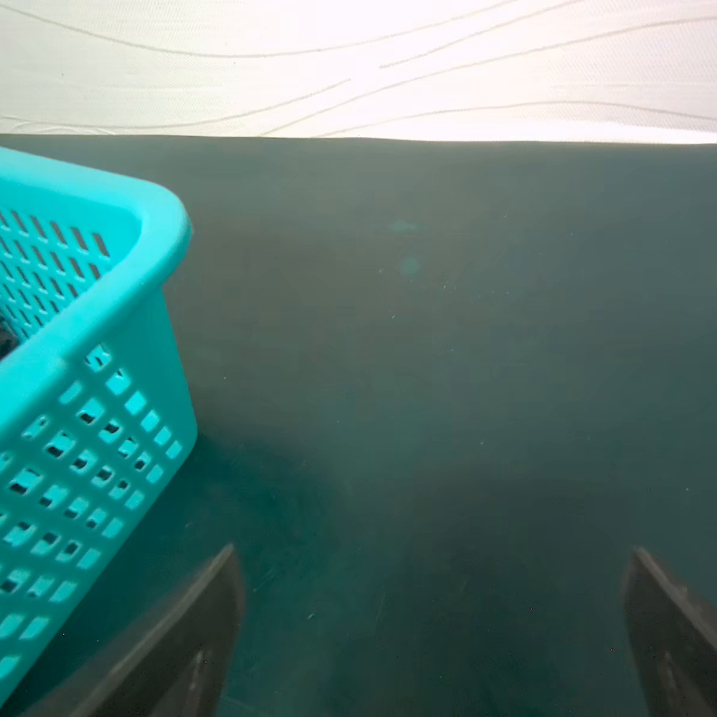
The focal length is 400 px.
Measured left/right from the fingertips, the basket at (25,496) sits 118 millimetres to the left.
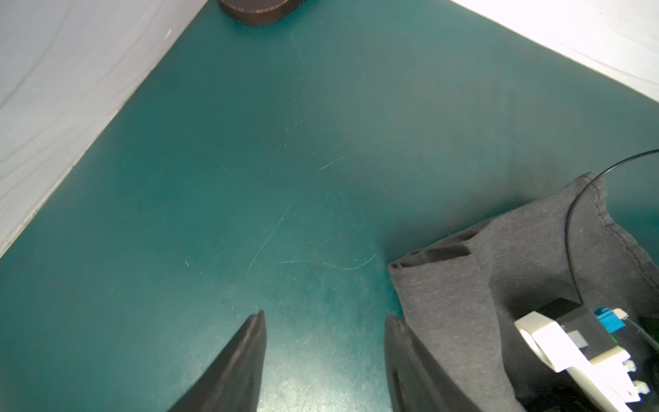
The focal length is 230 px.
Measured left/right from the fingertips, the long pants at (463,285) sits 118 millimetres to the right.
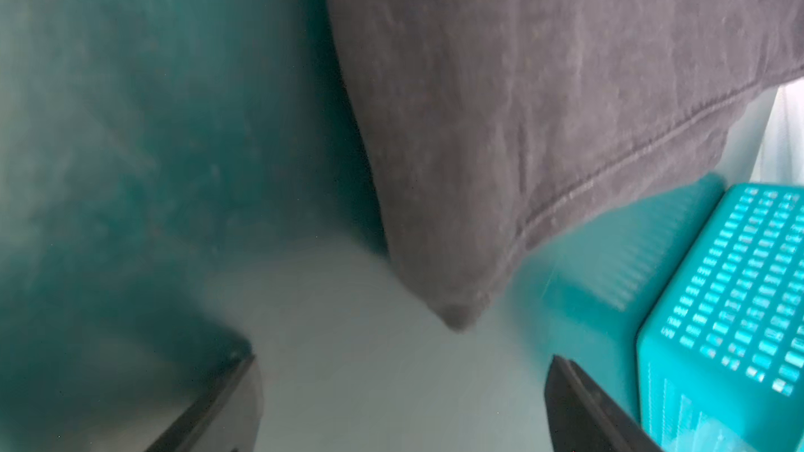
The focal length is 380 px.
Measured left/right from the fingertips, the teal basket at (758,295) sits 275 millimetres to the right.
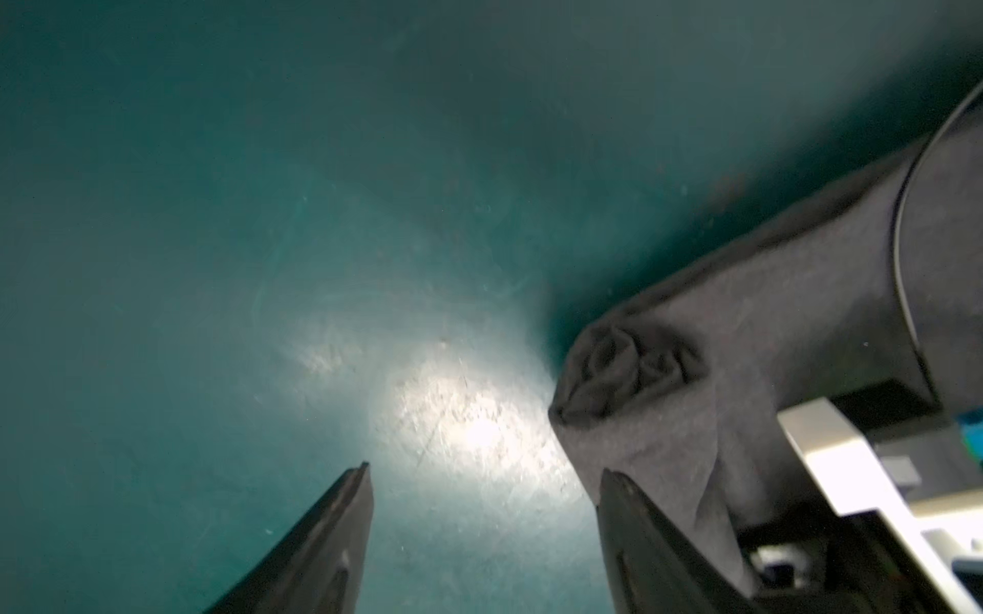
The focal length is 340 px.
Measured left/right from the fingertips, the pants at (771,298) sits 130 millimetres to the right.
